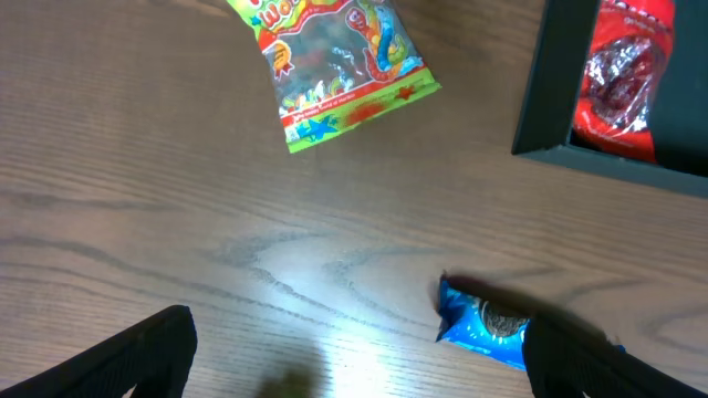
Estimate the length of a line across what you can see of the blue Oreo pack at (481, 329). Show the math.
Real size ~ 4.2 cm
Edges: (474, 350), (491, 303)
Size in pixels = sqrt((491 - 474)**2 + (350 - 303)**2) = 50 px
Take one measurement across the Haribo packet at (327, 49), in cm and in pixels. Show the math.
Real size ~ 11.8 cm
Edges: (271, 73), (399, 20)
Size in pixels = sqrt((399 - 271)**2 + (73 - 20)**2) = 139 px
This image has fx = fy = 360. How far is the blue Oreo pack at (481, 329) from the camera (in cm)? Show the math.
Distance = focal length * real size / size in pixels = 360 * 4.2 / 50 = 30.2 cm
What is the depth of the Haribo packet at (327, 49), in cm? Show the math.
Distance = focal length * real size / size in pixels = 360 * 11.8 / 139 = 30.6 cm
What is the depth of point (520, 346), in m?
0.299
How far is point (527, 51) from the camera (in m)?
0.329
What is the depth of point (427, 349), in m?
0.339
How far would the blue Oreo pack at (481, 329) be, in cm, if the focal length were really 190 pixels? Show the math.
Distance = focal length * real size / size in pixels = 190 * 4.2 / 50 = 16.0 cm
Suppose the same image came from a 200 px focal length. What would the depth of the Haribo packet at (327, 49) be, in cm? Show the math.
Distance = focal length * real size / size in pixels = 200 * 11.8 / 139 = 17.0 cm
